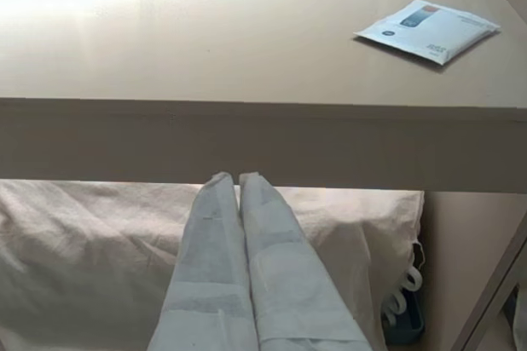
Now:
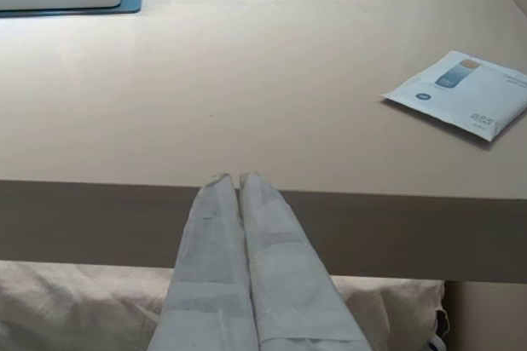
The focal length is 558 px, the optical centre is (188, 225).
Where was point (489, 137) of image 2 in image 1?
[442, 62]
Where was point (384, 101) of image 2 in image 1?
[355, 38]
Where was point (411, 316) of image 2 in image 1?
[389, 247]
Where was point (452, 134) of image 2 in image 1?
[411, 61]
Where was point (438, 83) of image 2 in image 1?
[402, 23]
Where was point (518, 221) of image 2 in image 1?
[463, 127]
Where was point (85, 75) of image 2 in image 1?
[99, 22]
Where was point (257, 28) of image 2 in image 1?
out of view
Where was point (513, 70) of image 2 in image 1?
[467, 12]
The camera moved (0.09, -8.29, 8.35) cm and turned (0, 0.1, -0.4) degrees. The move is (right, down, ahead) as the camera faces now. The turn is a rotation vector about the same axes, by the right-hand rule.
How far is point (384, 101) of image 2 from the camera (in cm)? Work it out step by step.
Match in image 1: (355, 38)
Lens distortion: small
With the camera's turn undone = (355, 38) rotated by (0, -0.1, 0.4) degrees = (355, 39)
Parallax in y = 39 - 101 = -62 px
Pixels from centre = 39 - 225 = -186 px
Depth = (focal length × move down - pixels from centre × move ahead) / parallax = (558 × (-8.29) - (-186) × 8.35) / (-62) = (-4625.82 - (-1553.1)) / (-62) = -3072.72 / (-62) = 49.6 cm
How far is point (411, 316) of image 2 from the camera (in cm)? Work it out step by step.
Match in image 1: (389, 247)
Lens distortion: small
With the camera's turn undone = (389, 247) rotated by (0, -0.1, 0.4) degrees = (388, 248)
Parallax in y = 248 - 316 = -68 px
Pixels from centre = 248 - 225 = 23 px
Depth = (focal length × move down - pixels from centre × move ahead) / parallax = (558 × (-8.29) - 23 × 8.35) / (-68) = (-4625.82 - 192.05) / (-68) = -4817.87 / (-68) = 70.9 cm
